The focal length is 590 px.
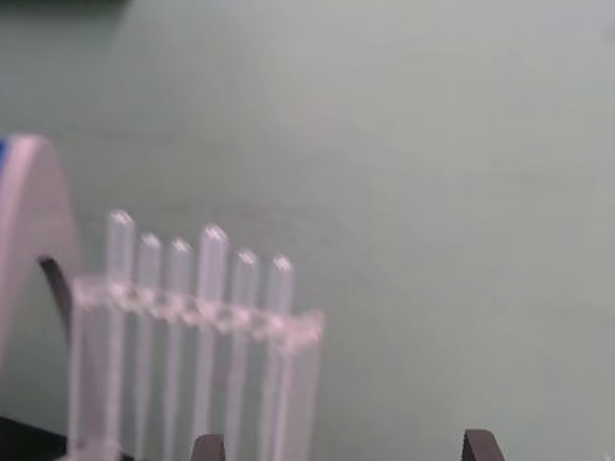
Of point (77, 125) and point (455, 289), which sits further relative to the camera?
point (77, 125)

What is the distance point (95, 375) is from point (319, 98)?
45.8cm

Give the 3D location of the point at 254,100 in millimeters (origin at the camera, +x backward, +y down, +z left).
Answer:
(-759, -166, 69)

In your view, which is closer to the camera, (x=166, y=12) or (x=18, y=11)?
(x=166, y=12)

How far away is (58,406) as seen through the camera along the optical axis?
0.918 metres

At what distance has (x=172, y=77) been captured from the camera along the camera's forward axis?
2.608 feet

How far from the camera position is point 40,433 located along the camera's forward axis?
0.537m

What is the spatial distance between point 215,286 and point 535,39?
48.1cm

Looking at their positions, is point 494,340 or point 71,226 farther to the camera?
point 494,340

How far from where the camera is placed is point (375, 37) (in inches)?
27.70

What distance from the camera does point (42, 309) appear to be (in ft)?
2.965

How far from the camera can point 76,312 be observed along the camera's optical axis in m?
0.365

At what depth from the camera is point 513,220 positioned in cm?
66.1

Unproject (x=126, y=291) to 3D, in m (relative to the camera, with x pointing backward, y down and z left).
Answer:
(-0.373, 0.039, 0.117)

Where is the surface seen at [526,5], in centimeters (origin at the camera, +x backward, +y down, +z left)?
(-64.9, -24.3, -23.7)

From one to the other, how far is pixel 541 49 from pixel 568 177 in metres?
0.141

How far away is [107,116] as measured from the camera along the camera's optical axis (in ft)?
2.731

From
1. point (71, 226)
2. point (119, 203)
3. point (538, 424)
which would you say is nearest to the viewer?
point (71, 226)

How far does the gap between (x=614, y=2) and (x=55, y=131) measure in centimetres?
73.7

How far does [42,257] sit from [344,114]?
425mm

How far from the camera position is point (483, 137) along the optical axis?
66.8 centimetres

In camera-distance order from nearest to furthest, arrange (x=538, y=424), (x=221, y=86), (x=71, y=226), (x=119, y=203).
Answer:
(x=71, y=226) < (x=538, y=424) < (x=221, y=86) < (x=119, y=203)

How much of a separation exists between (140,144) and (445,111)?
41.5 centimetres
